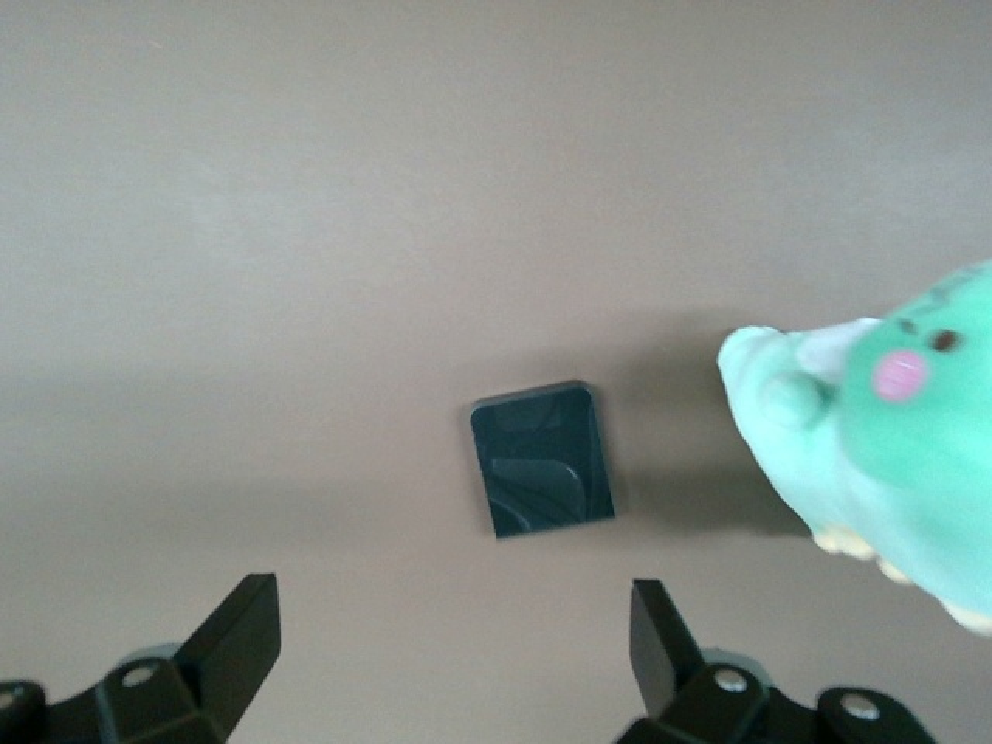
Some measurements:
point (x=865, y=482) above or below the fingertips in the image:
above
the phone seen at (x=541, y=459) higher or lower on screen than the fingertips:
higher
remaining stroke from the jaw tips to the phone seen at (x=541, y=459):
7.5 inches
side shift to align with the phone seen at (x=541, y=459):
right: 1.5 inches
